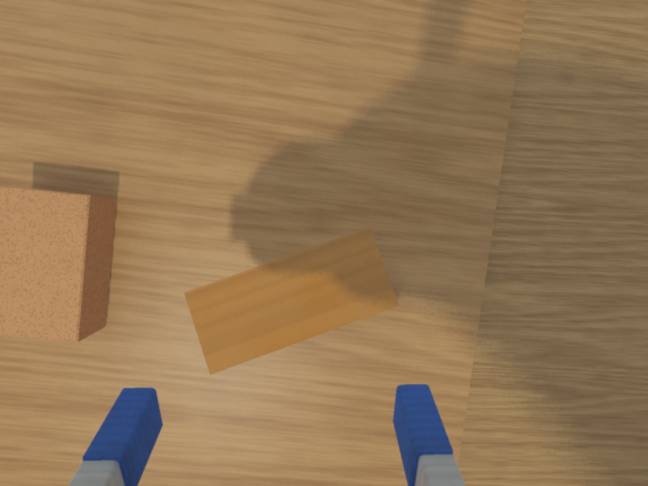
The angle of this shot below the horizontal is 85 deg.
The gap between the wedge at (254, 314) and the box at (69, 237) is 4.3 cm.
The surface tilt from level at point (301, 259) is 11 deg.
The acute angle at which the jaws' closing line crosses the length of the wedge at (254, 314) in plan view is 19 deg.
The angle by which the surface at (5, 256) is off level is 0 deg.
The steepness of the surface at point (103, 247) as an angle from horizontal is 90 deg.
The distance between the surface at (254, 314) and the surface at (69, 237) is 10.4 cm.
